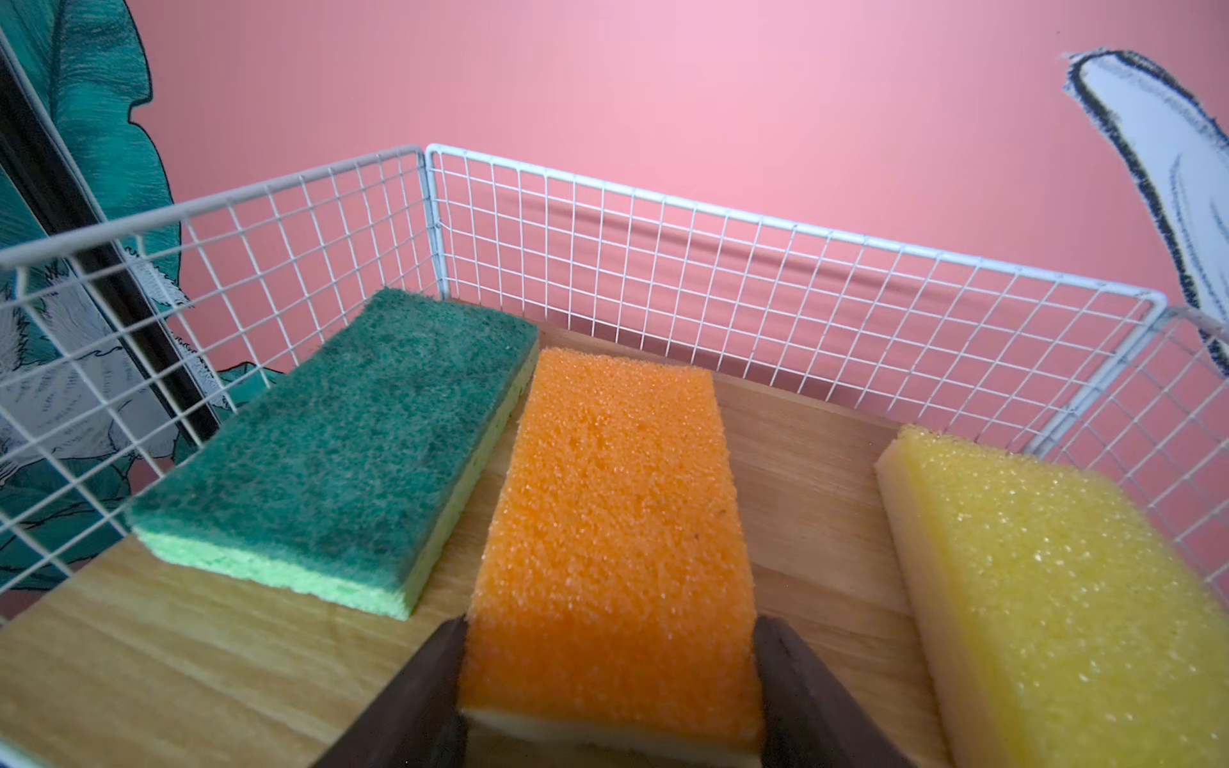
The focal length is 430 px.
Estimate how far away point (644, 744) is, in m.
0.081
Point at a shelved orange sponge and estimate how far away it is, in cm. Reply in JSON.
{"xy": [612, 609], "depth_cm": 9.3}
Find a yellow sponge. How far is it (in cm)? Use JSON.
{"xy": [1073, 628], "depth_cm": 10.3}
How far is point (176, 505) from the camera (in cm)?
10.3
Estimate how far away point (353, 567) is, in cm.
9.8
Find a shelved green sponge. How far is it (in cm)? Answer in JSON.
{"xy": [317, 500], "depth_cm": 10.9}
